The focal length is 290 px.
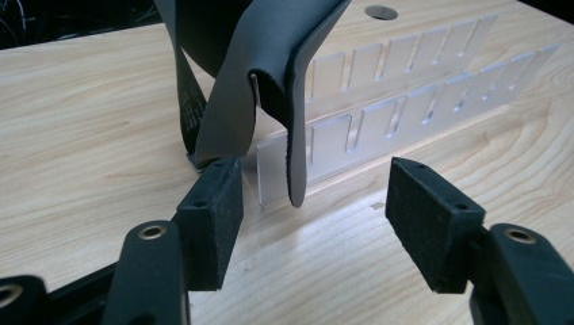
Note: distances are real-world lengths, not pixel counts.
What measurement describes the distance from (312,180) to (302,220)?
0.122ft

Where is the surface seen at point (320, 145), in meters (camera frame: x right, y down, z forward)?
(0.025, -0.013, 0.227)

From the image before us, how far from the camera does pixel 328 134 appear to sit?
0.724ft

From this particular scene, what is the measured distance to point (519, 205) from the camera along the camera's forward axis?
265 mm

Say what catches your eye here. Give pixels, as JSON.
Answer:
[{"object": "rack", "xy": [406, 102]}, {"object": "strap", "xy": [271, 61]}]

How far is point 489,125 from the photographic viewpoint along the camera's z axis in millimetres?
332

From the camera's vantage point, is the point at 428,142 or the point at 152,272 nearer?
the point at 152,272

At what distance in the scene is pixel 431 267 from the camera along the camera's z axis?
8.1cm

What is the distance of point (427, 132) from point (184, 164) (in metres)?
0.240

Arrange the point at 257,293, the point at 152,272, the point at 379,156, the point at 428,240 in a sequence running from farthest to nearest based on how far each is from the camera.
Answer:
the point at 379,156
the point at 257,293
the point at 428,240
the point at 152,272

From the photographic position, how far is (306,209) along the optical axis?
25.2 cm

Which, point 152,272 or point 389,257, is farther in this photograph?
point 389,257

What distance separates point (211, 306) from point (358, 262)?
11.2 centimetres

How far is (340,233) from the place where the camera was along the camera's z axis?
24.1cm

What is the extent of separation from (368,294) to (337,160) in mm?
108

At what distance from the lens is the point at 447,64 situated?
0.366m

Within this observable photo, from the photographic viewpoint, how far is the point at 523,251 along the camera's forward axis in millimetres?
61

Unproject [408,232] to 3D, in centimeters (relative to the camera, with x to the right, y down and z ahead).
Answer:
(3.9, 2.2, 9.4)
